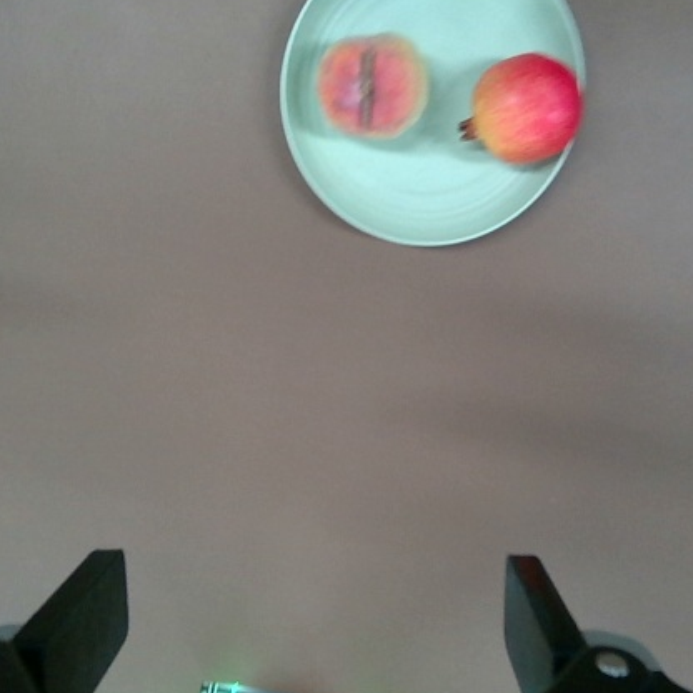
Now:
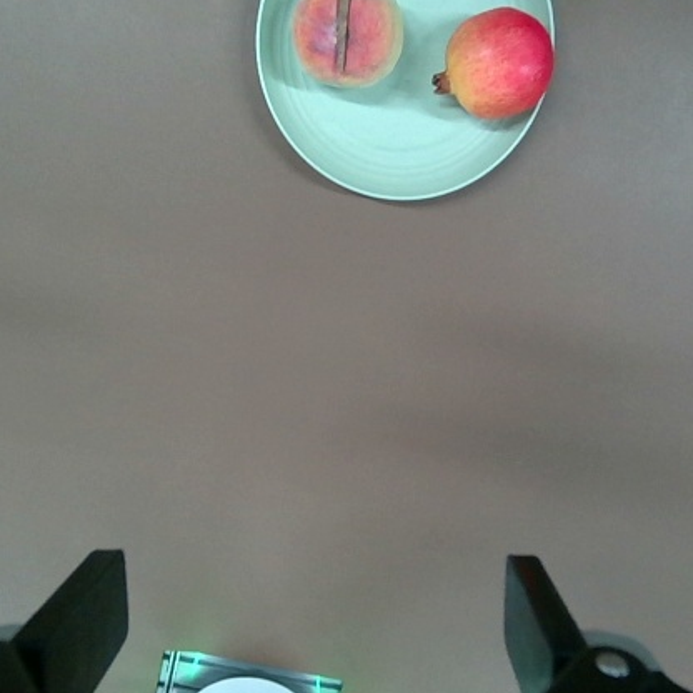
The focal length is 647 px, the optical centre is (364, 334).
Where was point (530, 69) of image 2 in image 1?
[558, 116]
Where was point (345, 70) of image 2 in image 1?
[370, 126]
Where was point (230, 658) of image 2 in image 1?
[267, 690]
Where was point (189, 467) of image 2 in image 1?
[224, 506]
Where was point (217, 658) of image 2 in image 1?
[254, 690]
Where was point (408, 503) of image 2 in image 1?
[442, 540]
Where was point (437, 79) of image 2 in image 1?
[464, 125]
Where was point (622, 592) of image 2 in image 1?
[662, 627]
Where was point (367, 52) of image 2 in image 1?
[391, 108]
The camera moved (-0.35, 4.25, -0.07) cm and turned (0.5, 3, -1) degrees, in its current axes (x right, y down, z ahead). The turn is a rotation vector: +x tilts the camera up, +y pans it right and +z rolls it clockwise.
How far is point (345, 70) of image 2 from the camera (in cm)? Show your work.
Same point in image 1: (370, 126)
Lens distortion: small
Without the rotation = (370, 126) rotated by (-0.5, -3, 1) degrees = (340, 132)
Parallax in y = 132 - 70 = 62 px
Pixels from centre = 132 - 334 = -202 px
Depth = (focal length * move down - pixels from centre * move ahead) / parallax = (647 * 4.25 - (-202) * (-0.07)) / 62 = (2749.75 - 14.14) / 62 = 2735.61 / 62 = 44.1 cm
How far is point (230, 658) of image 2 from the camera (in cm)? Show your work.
Same point in image 1: (267, 690)
Lens distortion: small
Without the rotation = (267, 690) rotated by (-0.5, -3, 1) degrees = (225, 699)
Parallax in y = 699 - 658 = 41 px
Pixels from centre = 699 - 334 = 365 px
Depth = (focal length * move down - pixels from centre * move ahead) / parallax = (647 * 4.25 - 365 * (-0.07)) / 41 = (2749.75 - (-25.55)) / 41 = 2775.3 / 41 = 67.7 cm
